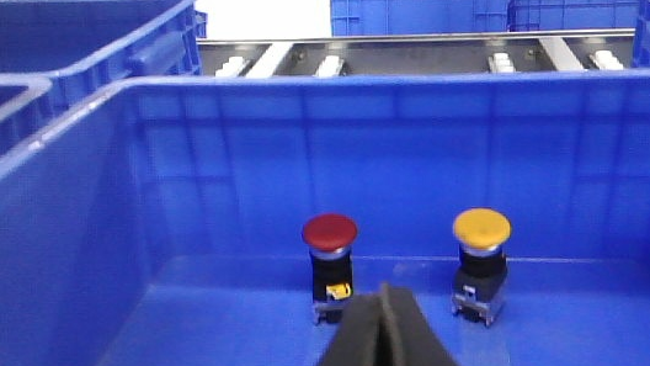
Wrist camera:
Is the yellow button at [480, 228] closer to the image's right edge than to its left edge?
Yes.
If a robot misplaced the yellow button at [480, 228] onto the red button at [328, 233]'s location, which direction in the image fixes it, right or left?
Right.
